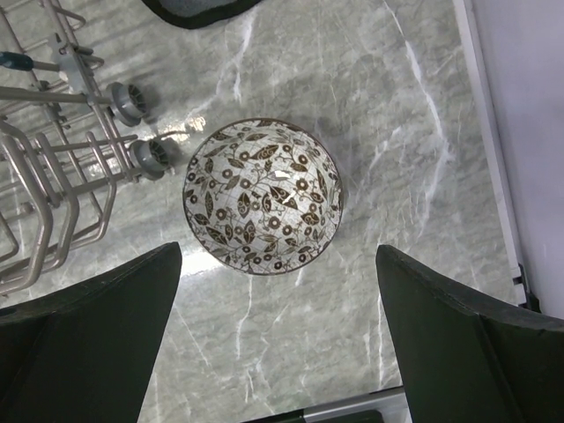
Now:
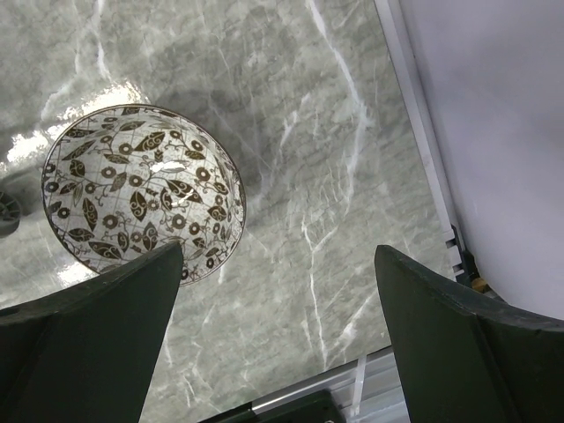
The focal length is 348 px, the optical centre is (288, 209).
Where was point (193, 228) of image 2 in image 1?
[286, 230]
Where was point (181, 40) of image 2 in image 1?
[302, 75]
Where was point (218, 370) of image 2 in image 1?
[280, 370]
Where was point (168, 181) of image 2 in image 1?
[271, 188]
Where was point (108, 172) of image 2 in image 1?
[227, 173]
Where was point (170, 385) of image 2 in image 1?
[233, 377]
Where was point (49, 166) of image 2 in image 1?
[194, 160]
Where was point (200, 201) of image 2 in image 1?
[295, 207]
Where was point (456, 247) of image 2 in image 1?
[521, 285]
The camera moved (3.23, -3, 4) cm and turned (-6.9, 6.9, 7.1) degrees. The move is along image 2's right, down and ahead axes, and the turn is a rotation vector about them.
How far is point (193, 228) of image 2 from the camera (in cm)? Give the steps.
In image 1: (286, 230)
Lens distortion: small
Without the rotation = (286, 230) rotated by (6.9, -6.9, -7.1) degrees = (244, 191)
Disparity in x = 244 - 193 = 51 px
Pixels from centre = 244 - 288 = -44 px
Depth = (focal length · move right - pixels from centre · move ahead) / disparity = (348 · 3.23 - (-44) · 4) / 51 = (1124.04 - (-176)) / 51 = 1300.04 / 51 = 25.5 cm
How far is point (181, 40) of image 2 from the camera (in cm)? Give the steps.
In image 1: (302, 75)
Lens distortion: small
Without the rotation = (302, 75) rotated by (6.9, -6.9, -7.1) degrees = (239, 25)
Disparity in x = 239 - 181 = 58 px
Pixels from centre = 239 - 288 = -49 px
Depth = (focal length · move right - pixels from centre · move ahead) / disparity = (348 · 3.23 - (-49) · 4) / 58 = (1124.04 - (-196)) / 58 = 1320.04 / 58 = 22.8 cm
